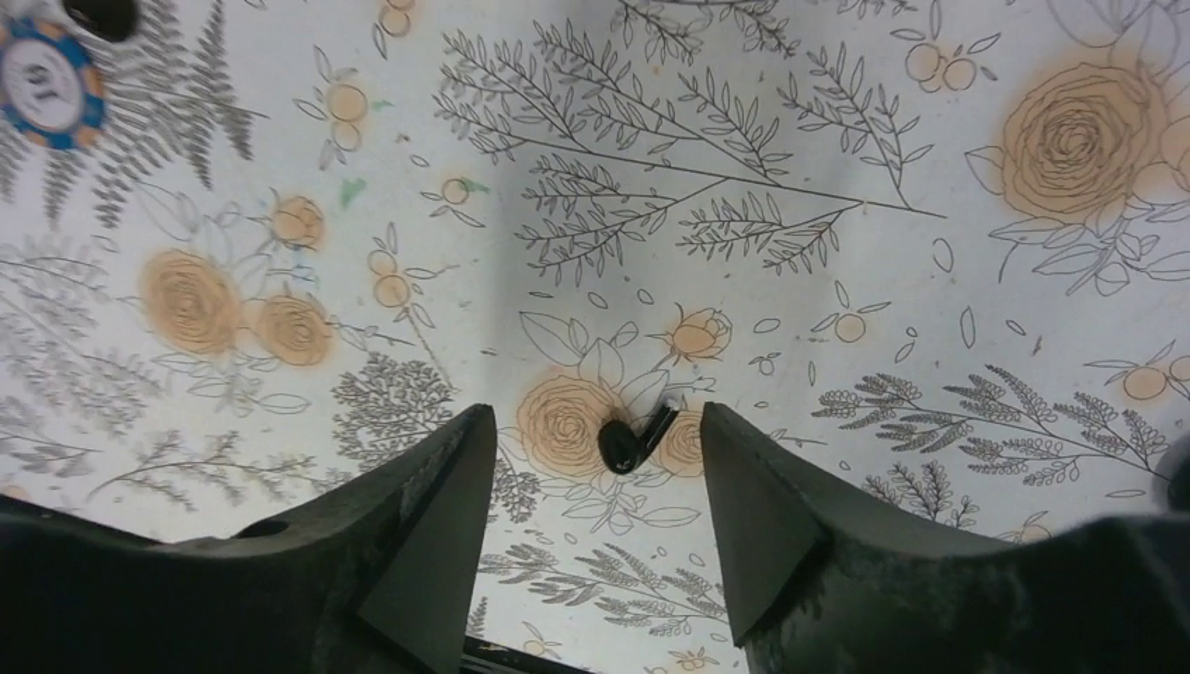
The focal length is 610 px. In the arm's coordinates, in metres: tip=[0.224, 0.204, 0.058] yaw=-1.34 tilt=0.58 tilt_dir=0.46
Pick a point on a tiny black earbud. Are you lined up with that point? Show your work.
Tiny black earbud: pixel (112, 28)
Going straight down, the gripper lands at: (624, 347)
Error right in the image ≈ -0.161 m
Error up in the image ≈ 0.101 m
Image right, in the arm's axes = (cos(yaw), sin(yaw)) = (cos(-1.34), sin(-1.34)) = (0.229, -0.973)
Image up, in the arm's axes = (-sin(yaw), cos(yaw)) = (0.973, 0.229)
Move = error right * image right + error up * image up = -0.161 * (0.229, -0.973) + 0.101 * (0.973, 0.229) = (0.061, 0.180) m
New position = tip + move = (0.224, 0.204) + (0.061, 0.180) = (0.285, 0.384) m
Length of the move = sqrt(0.061^2 + 0.180^2) = 0.190 m
Lined up (within 0.02 m)? 0.190 >= 0.02, so no
